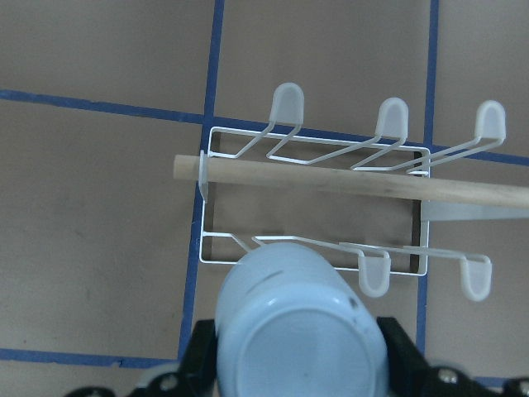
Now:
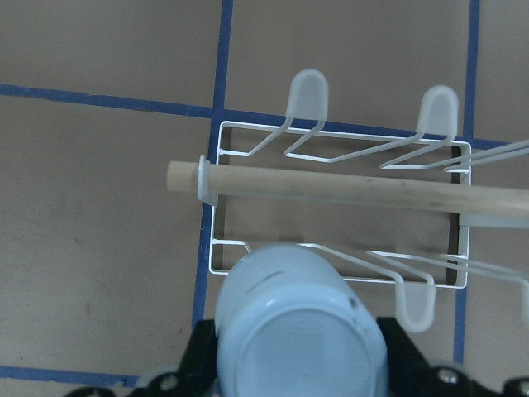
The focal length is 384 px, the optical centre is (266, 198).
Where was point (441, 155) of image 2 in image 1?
[404, 158]
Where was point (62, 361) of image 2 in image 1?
[63, 343]
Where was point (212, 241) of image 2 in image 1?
[203, 233]
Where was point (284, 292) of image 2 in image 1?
moved
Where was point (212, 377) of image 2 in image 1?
on the gripper
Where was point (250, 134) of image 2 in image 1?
[236, 139]
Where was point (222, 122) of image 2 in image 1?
[212, 128]
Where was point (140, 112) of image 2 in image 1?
[138, 117]
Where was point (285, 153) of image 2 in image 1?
[268, 155]
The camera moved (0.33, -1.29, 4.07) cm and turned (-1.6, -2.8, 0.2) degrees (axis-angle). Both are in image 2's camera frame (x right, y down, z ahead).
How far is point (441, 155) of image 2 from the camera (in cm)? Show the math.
Same point in image 1: (404, 158)
Lens distortion: small
Corrected for the turn = (404, 158) rotated by (1.6, 2.8, -0.2) degrees = (426, 146)
Parallax in x = 426 - 441 = -15 px
Pixels from centre = 426 - 266 = 160 px
Depth = (focal length * move right - pixels from centre * move ahead) / parallax = (384 * 0.33 - 160 * 4.07) / (-15) = (126.72 - 651.2) / (-15) = -524.48 / (-15) = 35.0 cm
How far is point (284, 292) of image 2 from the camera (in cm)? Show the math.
Same point in image 1: it moved, so can't triangulate
Depth by eye ~ 13.9 cm
